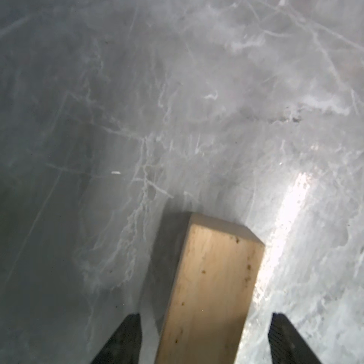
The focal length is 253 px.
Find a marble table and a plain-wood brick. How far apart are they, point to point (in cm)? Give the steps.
Marble table: pixel (252, 93), depth ~ 12.0 cm
Plain-wood brick: pixel (209, 308), depth ~ 8.7 cm
Offset across the image ~ 8.3 cm
Depth offset = 12.0 - 8.7 = 3.3 cm
Total distance = sqrt(offset across the image**2 + depth offset**2) = sqrt(8.3**2 + 3.3**2) = 8.9 cm
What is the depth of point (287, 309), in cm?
12.4
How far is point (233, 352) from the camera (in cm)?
8.8
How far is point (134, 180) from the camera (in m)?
0.12
